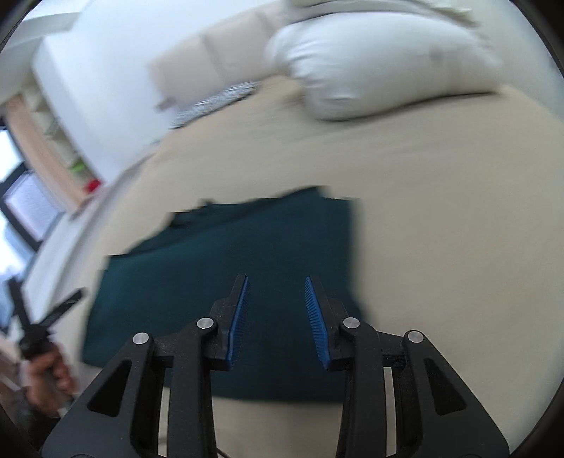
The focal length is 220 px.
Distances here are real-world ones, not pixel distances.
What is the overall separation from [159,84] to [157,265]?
1.722 meters

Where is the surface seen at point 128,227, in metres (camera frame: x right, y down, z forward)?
(-0.414, 0.002, 0.519)

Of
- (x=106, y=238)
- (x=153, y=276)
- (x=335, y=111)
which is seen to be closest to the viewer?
(x=153, y=276)

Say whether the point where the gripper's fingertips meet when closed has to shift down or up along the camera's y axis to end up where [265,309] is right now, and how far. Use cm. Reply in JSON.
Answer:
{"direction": "down", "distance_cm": 4.7}

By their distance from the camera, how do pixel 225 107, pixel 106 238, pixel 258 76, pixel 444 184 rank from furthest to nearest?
pixel 258 76 > pixel 225 107 > pixel 106 238 > pixel 444 184

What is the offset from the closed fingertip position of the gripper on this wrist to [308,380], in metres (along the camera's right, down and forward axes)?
(0.027, 0.097, 0.026)

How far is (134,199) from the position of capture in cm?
65.6

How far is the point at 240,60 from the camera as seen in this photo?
4.047 ft

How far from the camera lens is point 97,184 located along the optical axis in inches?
64.83

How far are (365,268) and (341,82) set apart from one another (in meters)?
0.366

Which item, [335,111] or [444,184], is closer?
[444,184]

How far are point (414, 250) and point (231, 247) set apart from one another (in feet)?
0.738

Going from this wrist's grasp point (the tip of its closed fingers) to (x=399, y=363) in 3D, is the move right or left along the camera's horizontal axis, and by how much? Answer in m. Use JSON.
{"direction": "right", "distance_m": 0.047}

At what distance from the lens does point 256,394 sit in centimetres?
15.9

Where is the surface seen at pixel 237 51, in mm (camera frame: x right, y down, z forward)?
(-273, -1261, 1186)

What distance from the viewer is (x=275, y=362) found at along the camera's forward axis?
6.83 inches

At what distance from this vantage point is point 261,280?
0.237 metres

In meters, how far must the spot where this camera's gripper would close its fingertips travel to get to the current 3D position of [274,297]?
0.094

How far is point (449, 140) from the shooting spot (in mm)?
274

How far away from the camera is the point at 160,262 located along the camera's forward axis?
32.8 centimetres

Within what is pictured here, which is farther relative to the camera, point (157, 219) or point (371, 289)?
point (157, 219)

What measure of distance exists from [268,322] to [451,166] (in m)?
0.333

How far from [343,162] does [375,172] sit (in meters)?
0.063

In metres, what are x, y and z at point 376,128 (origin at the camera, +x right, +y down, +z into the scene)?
(0.201, -0.195, 0.372)

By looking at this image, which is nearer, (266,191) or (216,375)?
(216,375)

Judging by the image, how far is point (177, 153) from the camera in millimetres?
789

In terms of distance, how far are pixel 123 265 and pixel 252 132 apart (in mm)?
491
